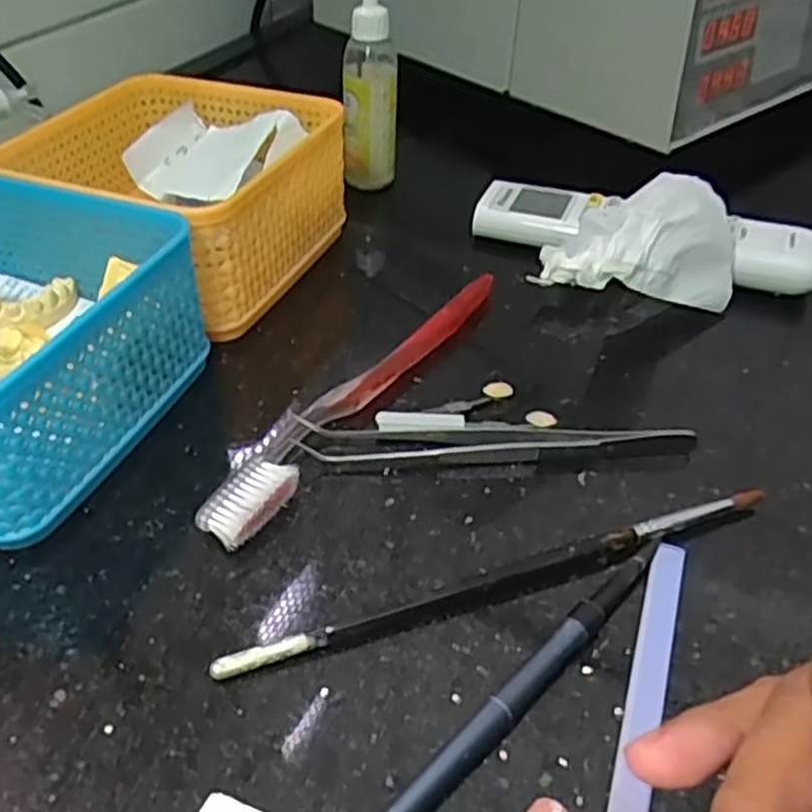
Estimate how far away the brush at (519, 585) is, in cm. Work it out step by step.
Edge pixels: (210, 677), (762, 499)
Actual span across the line of sight ≈ 18.2 cm
Span in the image = √((762 - 210)² + (677 - 499)²) = 580 px
Focal length ≈ 770 px
Depth = focal length × actual span / span in the image = 770 × 18.2 / 580 = 24.2 cm
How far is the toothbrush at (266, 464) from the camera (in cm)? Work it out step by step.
Edge pixels: (487, 274), (219, 543)
Actual span across the line of sight ≈ 15.1 cm
Span in the image = √((487 - 219)² + (543 - 274)²) = 380 px
Depth = focal length × actual span / span in the image = 770 × 15.1 / 380 = 30.6 cm
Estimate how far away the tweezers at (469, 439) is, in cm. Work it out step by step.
Edge pixels: (296, 426), (695, 439)
Actual span across the line of sight ≈ 14.8 cm
Span in the image = √((695 - 296)² + (439 - 426)²) = 399 px
Depth = focal length × actual span / span in the image = 770 × 14.8 / 399 = 28.6 cm
